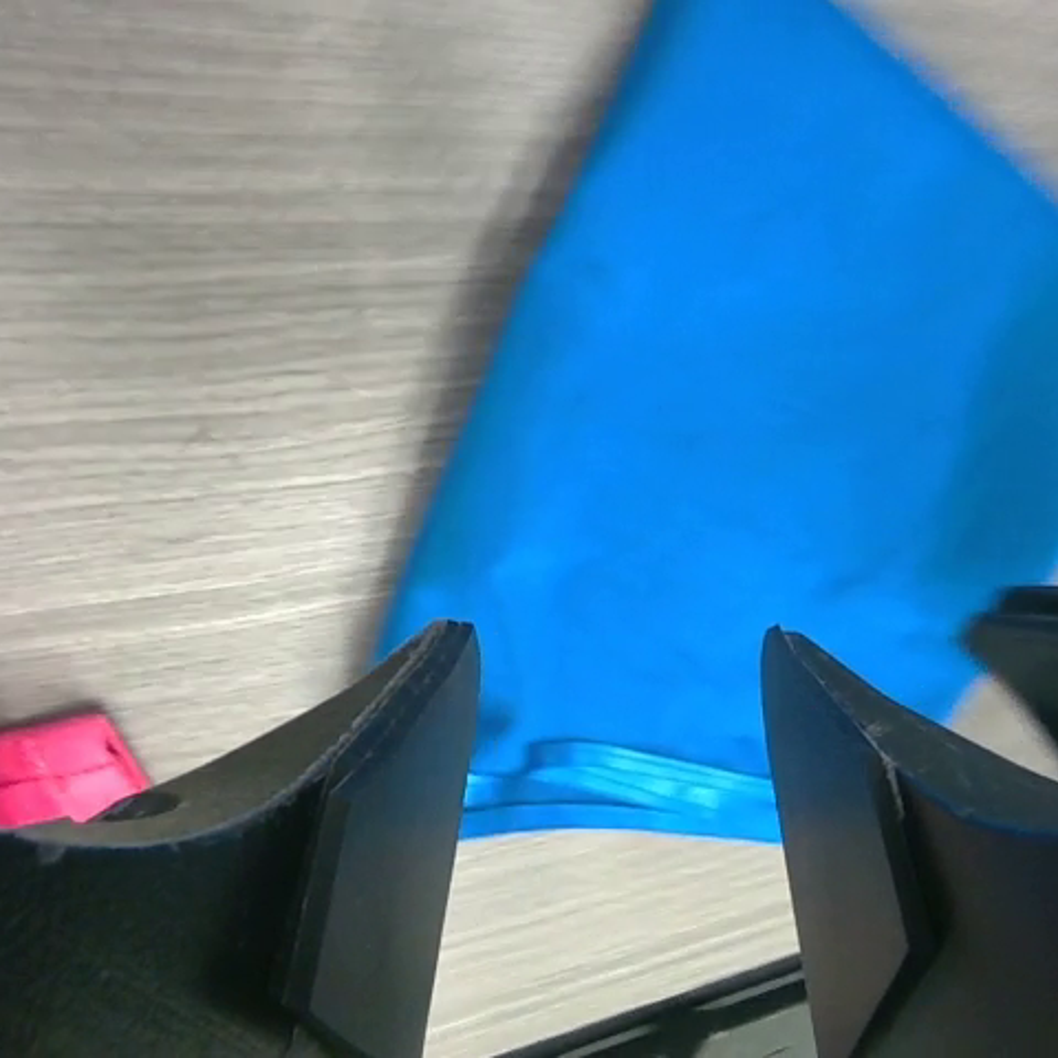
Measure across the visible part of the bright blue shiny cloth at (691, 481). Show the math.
True size ≈ 22.1 cm
Endpoints: (485, 716), (988, 145)
Size in pixels = √((988 - 485)² + (716 - 145)²) = 761 px
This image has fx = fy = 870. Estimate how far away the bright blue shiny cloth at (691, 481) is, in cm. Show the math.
Depth = focal length · true size / size in pixels = 870 · 22.1 / 761 = 25.3 cm
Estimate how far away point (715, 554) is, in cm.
26.9
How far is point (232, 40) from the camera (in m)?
0.17
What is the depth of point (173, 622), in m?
0.22
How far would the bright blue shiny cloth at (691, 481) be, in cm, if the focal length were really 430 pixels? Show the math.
Depth = focal length · true size / size in pixels = 430 · 22.1 / 761 = 12.5 cm
